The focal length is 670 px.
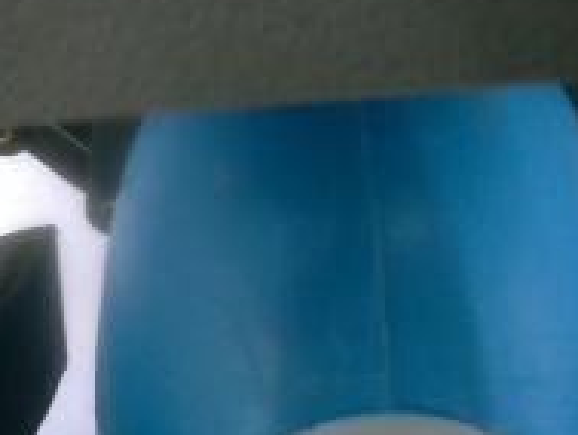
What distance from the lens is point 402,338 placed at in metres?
0.062

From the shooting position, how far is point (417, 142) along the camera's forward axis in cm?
6.6

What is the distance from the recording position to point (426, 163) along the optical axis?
0.215 feet

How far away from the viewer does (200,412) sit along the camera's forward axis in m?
0.061

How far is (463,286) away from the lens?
0.209ft

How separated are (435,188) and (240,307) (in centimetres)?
2.2

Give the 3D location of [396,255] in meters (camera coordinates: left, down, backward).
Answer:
(-0.010, 0.004, -0.063)

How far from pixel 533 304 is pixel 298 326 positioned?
0.074 feet

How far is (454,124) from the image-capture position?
0.067m

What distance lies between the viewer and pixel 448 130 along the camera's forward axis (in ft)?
0.219

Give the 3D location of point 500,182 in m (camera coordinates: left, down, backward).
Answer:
(-0.020, -0.003, -0.067)

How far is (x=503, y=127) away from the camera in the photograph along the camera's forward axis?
68 millimetres

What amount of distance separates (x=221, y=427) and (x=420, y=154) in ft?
0.105

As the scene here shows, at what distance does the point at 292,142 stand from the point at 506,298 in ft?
0.082

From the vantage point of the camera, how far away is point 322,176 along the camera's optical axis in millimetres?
65

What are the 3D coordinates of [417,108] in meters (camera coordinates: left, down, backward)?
(-0.012, -0.011, -0.066)
